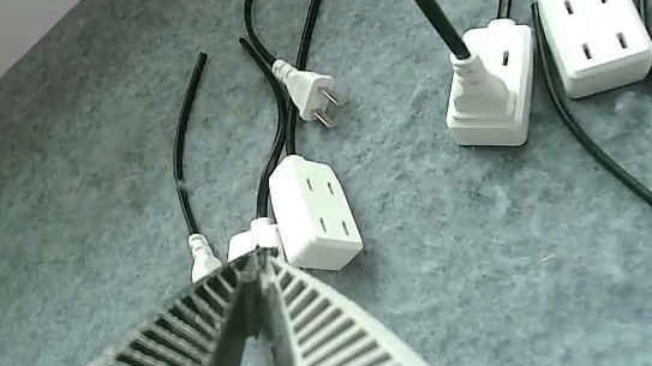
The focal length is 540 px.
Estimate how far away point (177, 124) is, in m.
0.331
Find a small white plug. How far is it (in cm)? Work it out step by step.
Location: (311, 89)
Edge pixels: (298, 111), (311, 72)
Apparent size = √((311 − 298)² + (111 − 72)²) = 41 px
Real size ≈ 2.1 cm
Depth = focal length × real size / apparent size = 540 × 2.1 / 41 = 27.7 cm
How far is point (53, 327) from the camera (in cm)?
31.7
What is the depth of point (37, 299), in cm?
33.3
